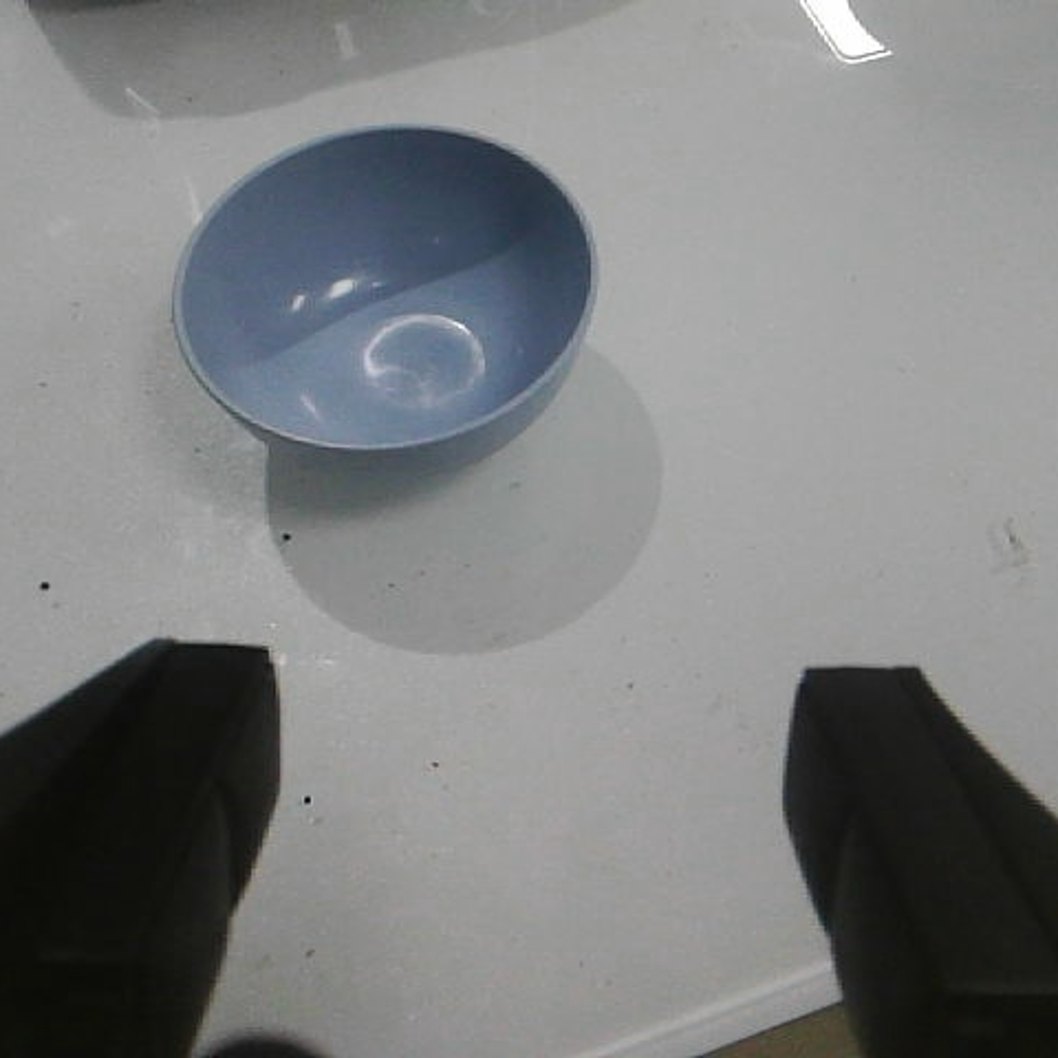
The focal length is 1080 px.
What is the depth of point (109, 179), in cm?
45.8
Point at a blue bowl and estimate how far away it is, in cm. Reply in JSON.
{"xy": [384, 296], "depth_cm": 40.7}
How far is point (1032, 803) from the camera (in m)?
0.087
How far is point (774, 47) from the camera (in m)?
0.479
